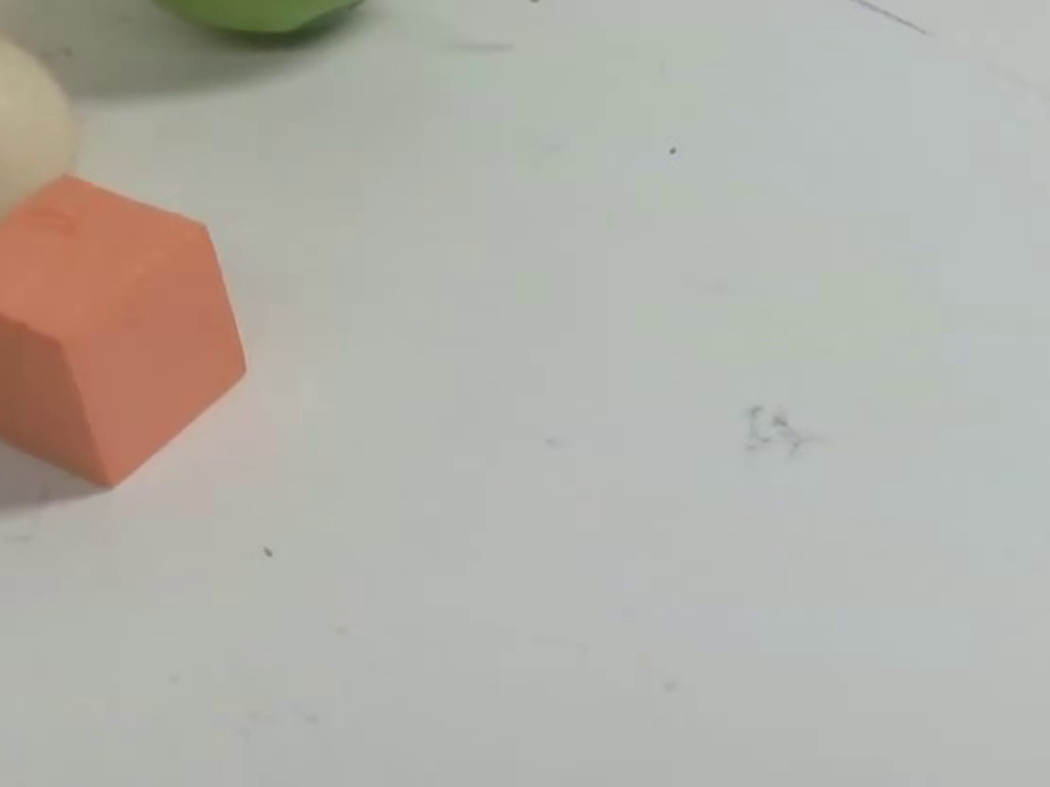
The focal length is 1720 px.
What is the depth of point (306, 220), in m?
0.35
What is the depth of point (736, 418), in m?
0.31
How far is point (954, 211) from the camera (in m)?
0.35
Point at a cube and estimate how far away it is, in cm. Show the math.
Pixel: (78, 310)
Edges: (13, 209), (165, 443)
Apparent span = √((165 - 13)² + (443 - 209)²) = 279 px
Real span ≈ 4.8 cm
Depth = focal length · real span / apparent span = 1720 · 4.8 / 279 = 29.6 cm
